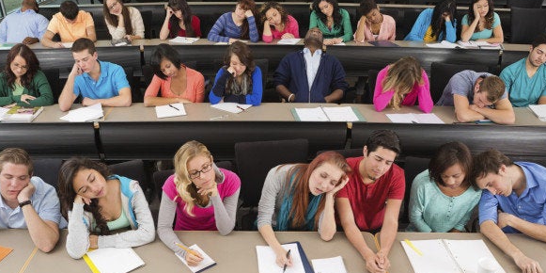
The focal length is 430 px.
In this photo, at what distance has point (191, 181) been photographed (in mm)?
2203

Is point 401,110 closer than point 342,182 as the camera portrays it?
No

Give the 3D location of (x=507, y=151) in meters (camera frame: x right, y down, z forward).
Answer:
(1.72, 0.11, 3.15)

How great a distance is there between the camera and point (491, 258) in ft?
6.94

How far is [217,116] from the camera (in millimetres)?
3443

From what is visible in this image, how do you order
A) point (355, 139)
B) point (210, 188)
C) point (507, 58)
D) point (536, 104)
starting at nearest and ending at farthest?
point (210, 188), point (355, 139), point (536, 104), point (507, 58)

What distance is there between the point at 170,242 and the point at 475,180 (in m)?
1.66

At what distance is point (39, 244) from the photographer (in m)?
2.13

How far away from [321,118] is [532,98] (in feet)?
6.71

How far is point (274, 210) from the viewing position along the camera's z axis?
8.08 feet

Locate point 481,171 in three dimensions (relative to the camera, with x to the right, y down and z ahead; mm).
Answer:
(1112, 188, 2289)

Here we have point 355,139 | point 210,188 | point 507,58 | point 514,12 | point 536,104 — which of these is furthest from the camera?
point 514,12

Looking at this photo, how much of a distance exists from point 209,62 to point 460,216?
10.5ft

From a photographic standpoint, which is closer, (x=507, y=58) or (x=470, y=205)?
(x=470, y=205)

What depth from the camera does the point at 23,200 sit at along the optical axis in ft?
7.20

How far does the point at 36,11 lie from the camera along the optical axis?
5325 millimetres

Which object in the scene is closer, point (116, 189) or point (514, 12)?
point (116, 189)

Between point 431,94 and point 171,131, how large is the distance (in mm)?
2535

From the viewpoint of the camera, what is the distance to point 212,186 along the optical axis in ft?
7.33

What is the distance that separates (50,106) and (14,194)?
1.54 metres

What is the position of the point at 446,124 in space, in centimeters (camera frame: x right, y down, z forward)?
(128, -9, 316)

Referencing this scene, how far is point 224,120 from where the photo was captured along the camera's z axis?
3.26 meters

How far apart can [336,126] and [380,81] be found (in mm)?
726
